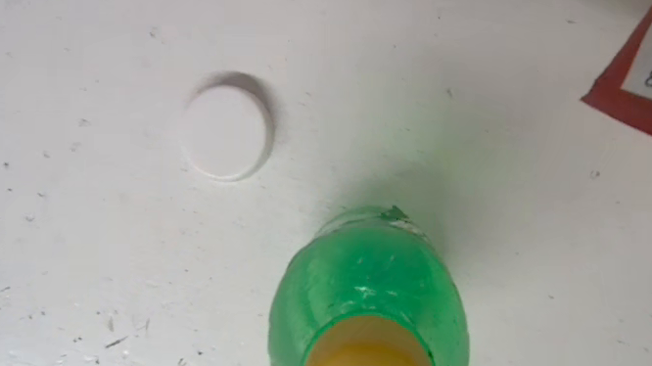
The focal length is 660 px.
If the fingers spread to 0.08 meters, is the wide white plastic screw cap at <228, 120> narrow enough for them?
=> Yes.
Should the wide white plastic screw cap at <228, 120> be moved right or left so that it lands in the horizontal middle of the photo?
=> Right.
